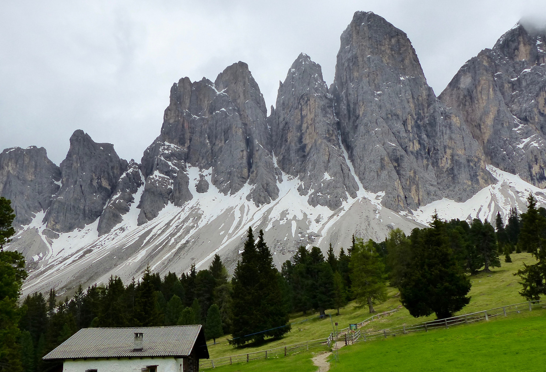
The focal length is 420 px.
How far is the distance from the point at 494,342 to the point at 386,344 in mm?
10842

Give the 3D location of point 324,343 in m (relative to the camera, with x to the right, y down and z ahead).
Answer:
(5.30, 16.27, 43.56)

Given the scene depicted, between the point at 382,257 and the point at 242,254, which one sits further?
the point at 382,257

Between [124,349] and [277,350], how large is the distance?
16.6 metres

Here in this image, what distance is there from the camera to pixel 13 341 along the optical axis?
112ft

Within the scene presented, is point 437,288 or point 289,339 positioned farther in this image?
point 289,339

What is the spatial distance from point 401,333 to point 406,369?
15865mm

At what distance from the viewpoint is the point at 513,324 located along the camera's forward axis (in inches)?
1318

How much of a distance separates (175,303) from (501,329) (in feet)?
181

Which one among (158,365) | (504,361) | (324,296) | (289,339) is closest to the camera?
(504,361)

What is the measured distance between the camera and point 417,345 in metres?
33.1

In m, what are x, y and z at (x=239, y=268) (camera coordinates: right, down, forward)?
(-4.41, 10.91, 55.37)

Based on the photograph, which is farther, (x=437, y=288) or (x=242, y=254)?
(x=242, y=254)

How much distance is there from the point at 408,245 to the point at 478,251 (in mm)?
11534

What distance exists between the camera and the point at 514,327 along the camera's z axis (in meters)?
32.0

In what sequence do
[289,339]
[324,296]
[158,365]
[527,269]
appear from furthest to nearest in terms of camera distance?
[324,296] > [289,339] > [527,269] > [158,365]

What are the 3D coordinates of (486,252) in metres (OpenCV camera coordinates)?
(36.11, 11.24, 70.95)

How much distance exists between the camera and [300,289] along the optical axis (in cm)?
7689

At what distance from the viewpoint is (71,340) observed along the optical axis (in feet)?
117

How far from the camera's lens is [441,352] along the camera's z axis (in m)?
28.7

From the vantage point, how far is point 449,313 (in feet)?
137

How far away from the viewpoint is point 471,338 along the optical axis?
3122 cm

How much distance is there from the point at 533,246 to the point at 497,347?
16.2 meters
